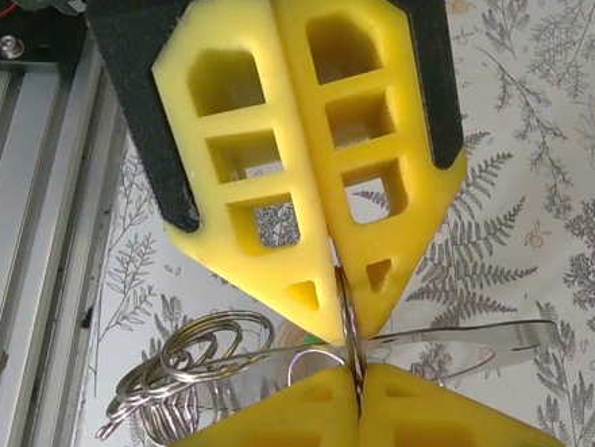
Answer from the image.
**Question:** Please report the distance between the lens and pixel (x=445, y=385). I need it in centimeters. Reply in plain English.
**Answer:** Estimated at 26.8cm.

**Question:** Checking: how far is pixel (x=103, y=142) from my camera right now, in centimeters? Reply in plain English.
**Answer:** 32.3cm or so.

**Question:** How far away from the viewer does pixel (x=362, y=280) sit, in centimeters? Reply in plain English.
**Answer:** 9.3cm.

